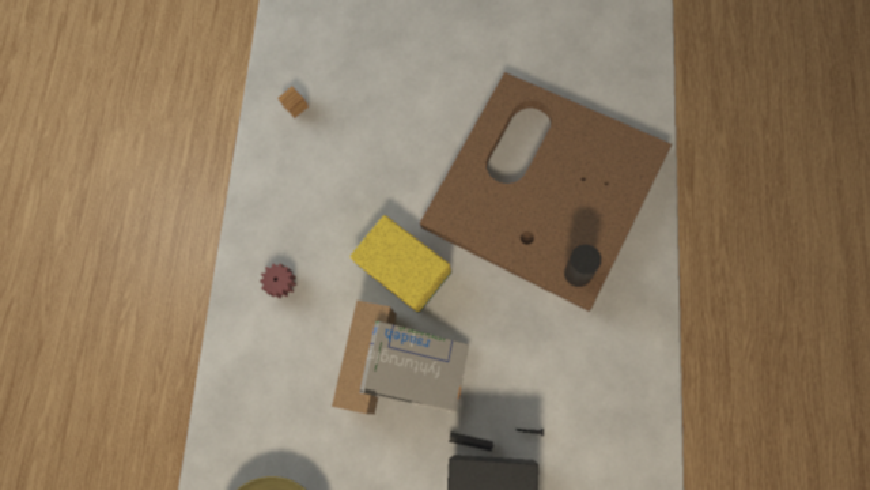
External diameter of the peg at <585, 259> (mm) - 29 mm
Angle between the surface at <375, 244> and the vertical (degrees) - 90°
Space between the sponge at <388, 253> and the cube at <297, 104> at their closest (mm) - 176 mm
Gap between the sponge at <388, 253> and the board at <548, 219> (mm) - 17 mm
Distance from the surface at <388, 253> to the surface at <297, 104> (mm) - 216 mm
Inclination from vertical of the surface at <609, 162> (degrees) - 90°
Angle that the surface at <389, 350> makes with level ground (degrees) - 30°
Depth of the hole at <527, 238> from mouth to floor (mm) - 11 mm
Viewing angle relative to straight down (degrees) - 16°
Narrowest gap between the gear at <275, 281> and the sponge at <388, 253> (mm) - 68 mm
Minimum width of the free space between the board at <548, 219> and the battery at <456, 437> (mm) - 162 mm
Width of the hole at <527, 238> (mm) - 15 mm
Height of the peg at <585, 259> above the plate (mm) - 60 mm
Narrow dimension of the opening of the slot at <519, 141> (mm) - 46 mm
